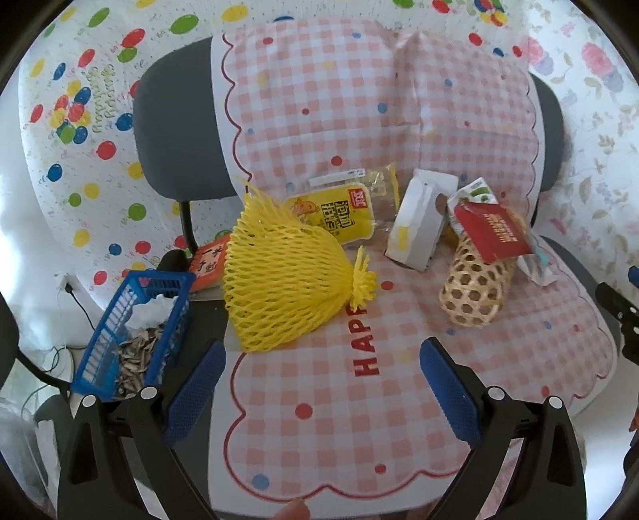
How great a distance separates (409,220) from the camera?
1.059ft

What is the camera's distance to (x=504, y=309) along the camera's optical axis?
24.9 centimetres

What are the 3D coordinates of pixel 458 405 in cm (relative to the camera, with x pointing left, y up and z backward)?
(-4.8, -4.7, -6.8)

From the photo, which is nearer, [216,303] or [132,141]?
[216,303]

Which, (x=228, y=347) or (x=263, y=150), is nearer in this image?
(x=228, y=347)

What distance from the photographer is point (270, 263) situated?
10.17 inches

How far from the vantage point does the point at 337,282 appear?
0.255 meters

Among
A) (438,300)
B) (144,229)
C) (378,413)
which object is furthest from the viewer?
(144,229)

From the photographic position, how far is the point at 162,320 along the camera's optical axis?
0.761 feet

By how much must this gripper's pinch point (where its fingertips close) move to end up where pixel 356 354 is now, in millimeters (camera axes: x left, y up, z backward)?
(-35, -45, -98)

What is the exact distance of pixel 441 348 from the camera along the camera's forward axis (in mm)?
92

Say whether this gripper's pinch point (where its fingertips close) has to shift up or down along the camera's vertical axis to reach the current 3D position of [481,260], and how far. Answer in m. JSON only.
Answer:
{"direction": "up", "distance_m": 0.047}

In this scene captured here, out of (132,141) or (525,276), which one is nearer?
(525,276)

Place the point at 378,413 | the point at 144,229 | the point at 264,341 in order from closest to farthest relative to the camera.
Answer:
the point at 378,413 < the point at 264,341 < the point at 144,229

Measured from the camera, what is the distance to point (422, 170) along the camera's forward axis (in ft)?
1.072

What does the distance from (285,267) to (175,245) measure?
0.414 metres

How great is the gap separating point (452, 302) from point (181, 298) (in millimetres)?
272

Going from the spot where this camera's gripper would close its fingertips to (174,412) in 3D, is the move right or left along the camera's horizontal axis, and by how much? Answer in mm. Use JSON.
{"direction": "left", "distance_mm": 47}

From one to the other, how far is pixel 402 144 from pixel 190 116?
31.1 centimetres

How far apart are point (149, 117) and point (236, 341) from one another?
14.15 inches

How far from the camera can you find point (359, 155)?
307 mm

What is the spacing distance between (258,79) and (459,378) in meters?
0.371

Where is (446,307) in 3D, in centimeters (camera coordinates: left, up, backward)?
(-12.6, -3.6, -22.5)

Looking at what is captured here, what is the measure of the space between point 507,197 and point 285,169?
1.370ft

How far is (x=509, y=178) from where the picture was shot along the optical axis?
0.340m

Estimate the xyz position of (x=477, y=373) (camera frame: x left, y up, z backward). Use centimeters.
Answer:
(-15.3, -9.9, -19.1)

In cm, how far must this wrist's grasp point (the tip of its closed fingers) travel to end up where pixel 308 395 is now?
10.6
